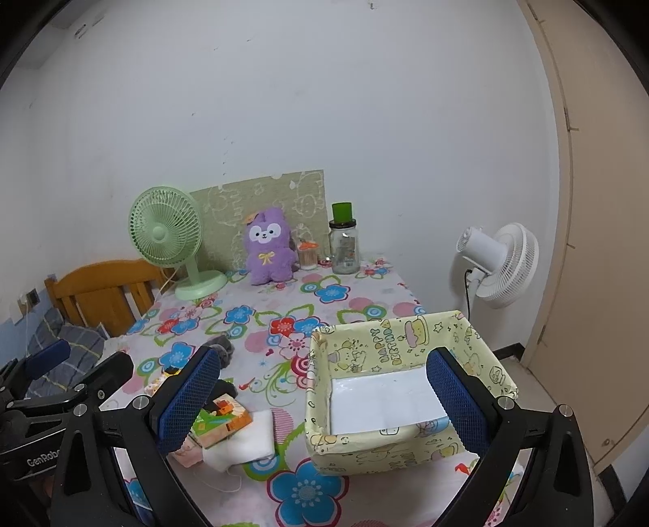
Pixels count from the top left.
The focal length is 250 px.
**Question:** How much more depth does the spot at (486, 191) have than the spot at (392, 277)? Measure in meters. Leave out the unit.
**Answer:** 0.104

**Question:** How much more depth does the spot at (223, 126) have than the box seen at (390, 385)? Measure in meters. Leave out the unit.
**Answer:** 0.312

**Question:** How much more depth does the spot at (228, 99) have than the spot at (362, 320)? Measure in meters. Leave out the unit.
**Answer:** 0.109

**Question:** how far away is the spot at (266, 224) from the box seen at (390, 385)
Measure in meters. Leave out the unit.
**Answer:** 0.547

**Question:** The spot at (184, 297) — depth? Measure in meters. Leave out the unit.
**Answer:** 0.641

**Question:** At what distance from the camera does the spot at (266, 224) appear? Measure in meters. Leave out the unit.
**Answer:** 0.691

